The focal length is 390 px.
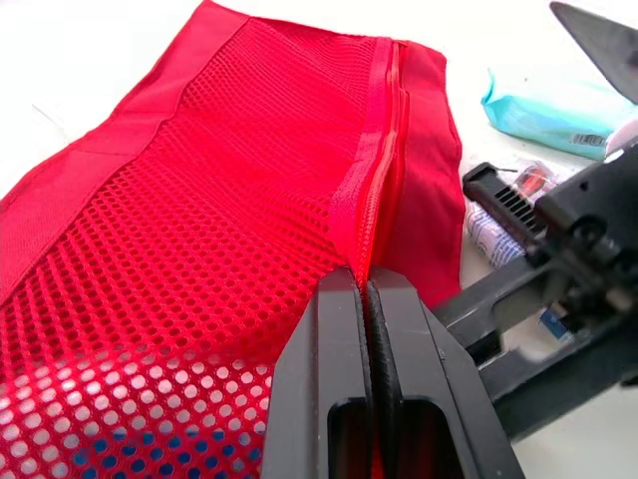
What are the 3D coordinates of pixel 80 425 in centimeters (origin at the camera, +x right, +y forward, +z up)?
(-5.6, 9.1, -4.4)

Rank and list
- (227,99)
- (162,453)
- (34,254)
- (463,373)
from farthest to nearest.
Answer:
(227,99), (34,254), (162,453), (463,373)

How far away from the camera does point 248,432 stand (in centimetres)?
9.3

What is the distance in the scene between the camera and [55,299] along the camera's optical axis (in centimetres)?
11.2

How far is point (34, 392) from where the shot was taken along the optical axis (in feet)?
0.312

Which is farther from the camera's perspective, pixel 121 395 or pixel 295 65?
pixel 295 65

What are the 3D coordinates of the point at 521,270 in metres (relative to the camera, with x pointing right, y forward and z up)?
(0.058, 0.112, -0.009)

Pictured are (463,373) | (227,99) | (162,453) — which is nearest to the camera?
(463,373)

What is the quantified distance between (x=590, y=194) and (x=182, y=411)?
0.397 feet

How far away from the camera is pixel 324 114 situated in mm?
191

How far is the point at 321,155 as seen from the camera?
6.72 inches

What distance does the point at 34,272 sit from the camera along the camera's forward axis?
121mm

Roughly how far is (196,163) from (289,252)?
6.9 cm

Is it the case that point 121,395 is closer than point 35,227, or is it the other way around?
point 121,395

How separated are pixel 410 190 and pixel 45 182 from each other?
6.02 inches

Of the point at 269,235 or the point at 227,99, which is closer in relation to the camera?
the point at 269,235

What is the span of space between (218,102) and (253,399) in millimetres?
151

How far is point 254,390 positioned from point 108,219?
0.269 feet

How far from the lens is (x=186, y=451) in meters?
0.091

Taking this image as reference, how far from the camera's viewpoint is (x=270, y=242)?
12.6 centimetres

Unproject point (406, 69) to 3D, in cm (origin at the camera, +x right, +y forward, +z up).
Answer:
(5.1, 23.0, 10.1)

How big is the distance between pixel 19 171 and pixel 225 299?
5.50 inches

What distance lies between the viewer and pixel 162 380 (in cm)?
9.7
